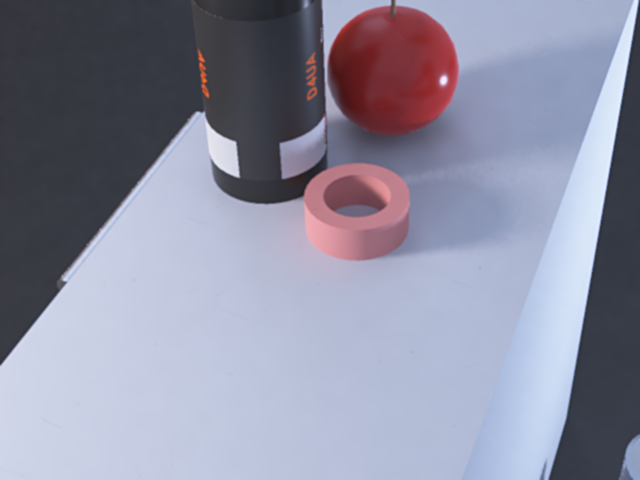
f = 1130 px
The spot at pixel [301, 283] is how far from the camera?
20.4 inches
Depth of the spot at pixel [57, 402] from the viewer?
18.4 inches
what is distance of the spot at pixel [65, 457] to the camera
17.6 inches
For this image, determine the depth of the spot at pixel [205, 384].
18.6 inches
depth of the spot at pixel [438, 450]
17.5 inches
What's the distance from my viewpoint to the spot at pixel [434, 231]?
21.3 inches
